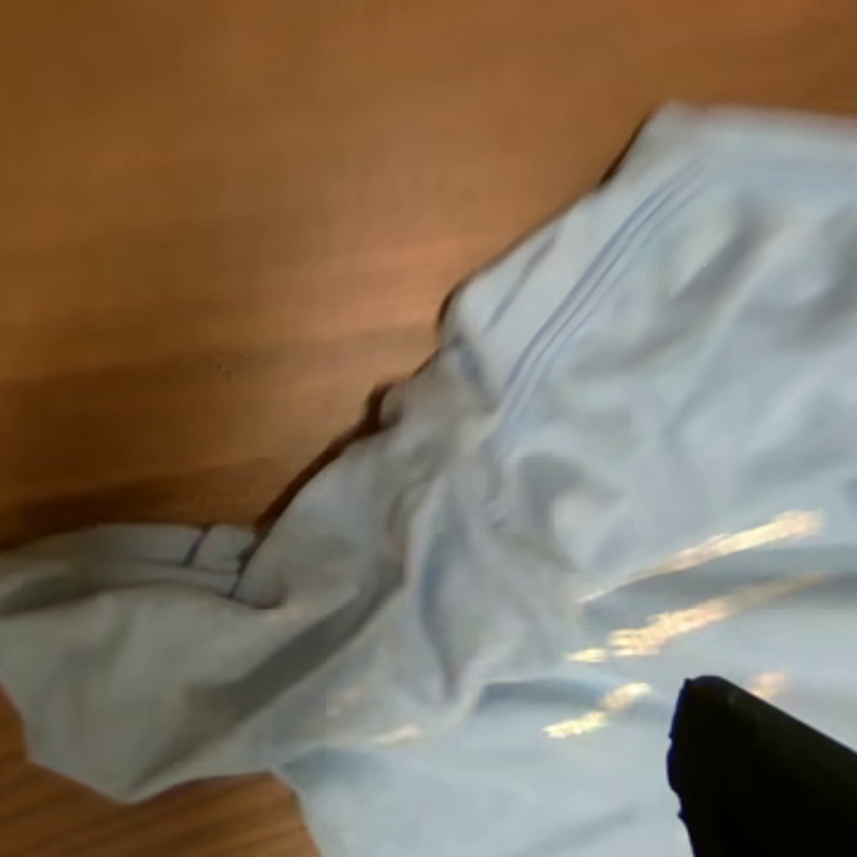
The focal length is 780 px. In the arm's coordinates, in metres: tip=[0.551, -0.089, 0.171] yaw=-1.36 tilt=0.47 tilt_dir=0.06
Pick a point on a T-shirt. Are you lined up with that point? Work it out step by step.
T-shirt: pixel (708, 479)
Going straight down, the gripper lands at: (289, 536)
Error right in the image ≈ 0.143 m
Error up in the image ≈ 0.019 m
Image right, in the arm's axes = (cos(yaw), sin(yaw)) = (cos(-1.36), sin(-1.36)) = (0.209, -0.978)
Image up, in the arm's axes = (-sin(yaw), cos(yaw)) = (0.978, 0.209)
Move = error right · image right + error up · image up = 0.143 · (0.209, -0.978) + 0.019 · (0.978, 0.209) = (0.048, -0.136) m
Goal = tip + move = (0.551, -0.089) + (0.048, -0.136) = (0.599, -0.225) m
Distance to move = √(0.048² + (-0.136)²) = 0.144 m
Lined up (within 0.02 m)? 0.144 ≥ 0.02, so no
